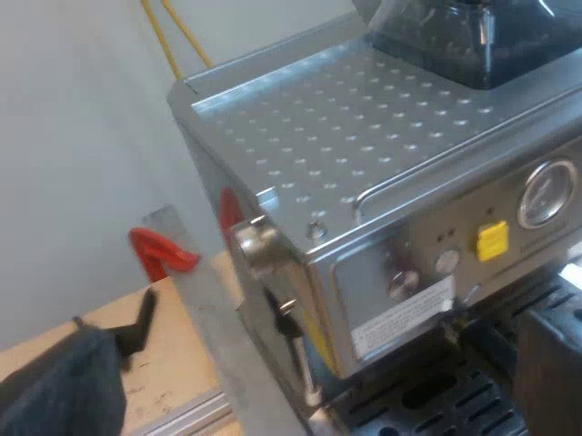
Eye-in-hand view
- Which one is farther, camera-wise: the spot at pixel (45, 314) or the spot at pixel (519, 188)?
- The spot at pixel (45, 314)
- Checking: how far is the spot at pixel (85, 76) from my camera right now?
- 70.2 centimetres
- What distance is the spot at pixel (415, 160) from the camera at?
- 29.7 centimetres
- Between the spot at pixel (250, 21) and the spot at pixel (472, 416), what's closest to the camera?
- The spot at pixel (472, 416)
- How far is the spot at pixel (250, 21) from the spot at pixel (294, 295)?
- 54.9 centimetres
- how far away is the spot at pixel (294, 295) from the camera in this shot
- 33.6 centimetres
